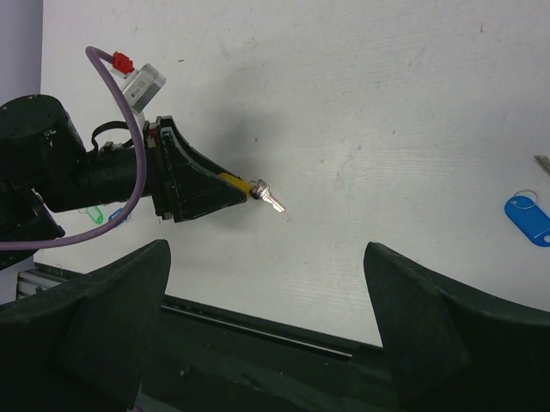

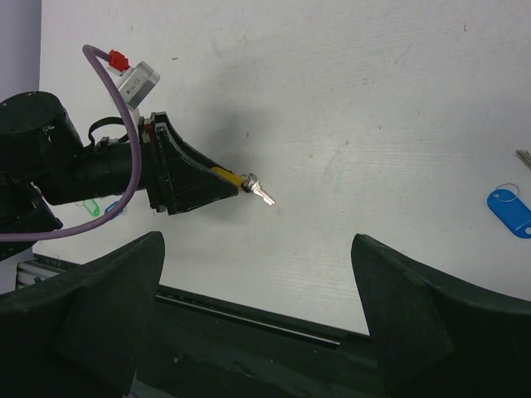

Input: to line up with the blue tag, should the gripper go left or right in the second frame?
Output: Right.
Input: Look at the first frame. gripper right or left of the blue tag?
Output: Left.
